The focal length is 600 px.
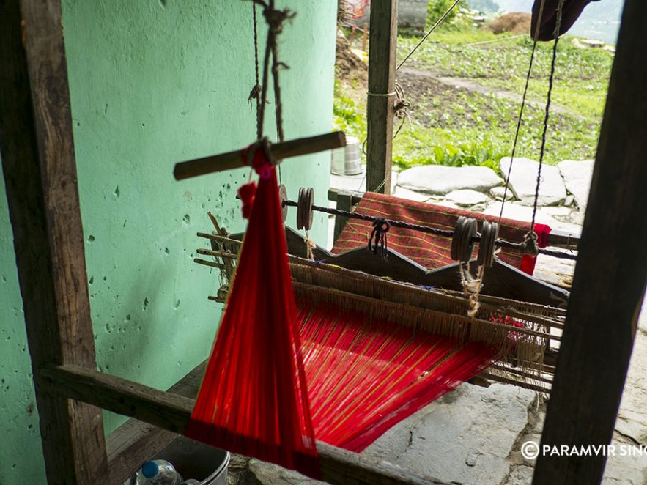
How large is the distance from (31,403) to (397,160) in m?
5.32

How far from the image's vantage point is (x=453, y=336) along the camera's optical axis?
163 centimetres

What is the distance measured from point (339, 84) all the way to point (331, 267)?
7.51m

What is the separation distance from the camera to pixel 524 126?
8.33 m

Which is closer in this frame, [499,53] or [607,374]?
[607,374]

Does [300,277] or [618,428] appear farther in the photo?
[618,428]

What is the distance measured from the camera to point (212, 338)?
263 cm

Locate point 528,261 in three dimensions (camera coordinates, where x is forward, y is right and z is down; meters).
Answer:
(2.12, 0.72, 0.07)

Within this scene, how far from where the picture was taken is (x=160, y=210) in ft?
6.99

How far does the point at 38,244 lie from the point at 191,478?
3.79ft

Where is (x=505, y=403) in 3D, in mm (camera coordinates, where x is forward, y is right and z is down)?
(2742, 834, 735)

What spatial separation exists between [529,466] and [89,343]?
1.77 meters

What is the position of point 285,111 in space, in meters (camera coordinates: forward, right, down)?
(2.85, -0.18, -0.62)

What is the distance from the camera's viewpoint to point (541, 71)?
34.7 ft

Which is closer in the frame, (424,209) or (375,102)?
(424,209)

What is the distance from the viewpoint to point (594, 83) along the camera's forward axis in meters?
10.2

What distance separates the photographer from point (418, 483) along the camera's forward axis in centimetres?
113

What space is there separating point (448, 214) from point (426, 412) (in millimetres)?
961

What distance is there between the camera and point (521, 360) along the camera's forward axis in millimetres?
1552

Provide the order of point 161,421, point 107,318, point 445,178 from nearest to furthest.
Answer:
point 161,421, point 107,318, point 445,178

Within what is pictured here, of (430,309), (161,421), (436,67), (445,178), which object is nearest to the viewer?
(161,421)

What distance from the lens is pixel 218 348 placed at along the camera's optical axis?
116 cm

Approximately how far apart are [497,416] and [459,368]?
1262 mm
